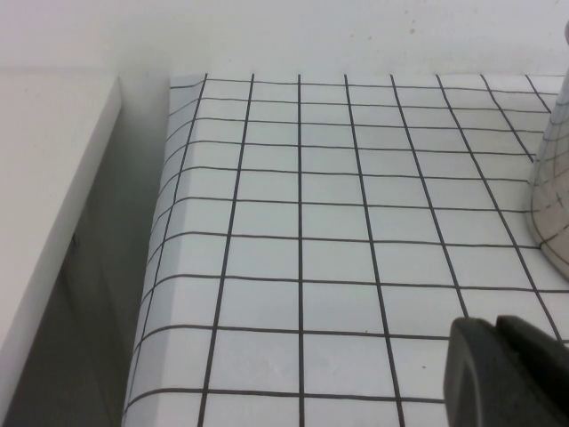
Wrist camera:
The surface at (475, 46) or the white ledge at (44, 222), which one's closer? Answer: The white ledge at (44, 222)
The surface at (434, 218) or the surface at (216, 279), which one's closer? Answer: The surface at (216, 279)
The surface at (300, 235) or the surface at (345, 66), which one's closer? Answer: The surface at (300, 235)
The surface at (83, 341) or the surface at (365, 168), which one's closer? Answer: The surface at (365, 168)
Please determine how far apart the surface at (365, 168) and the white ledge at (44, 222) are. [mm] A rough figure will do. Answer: 234 mm
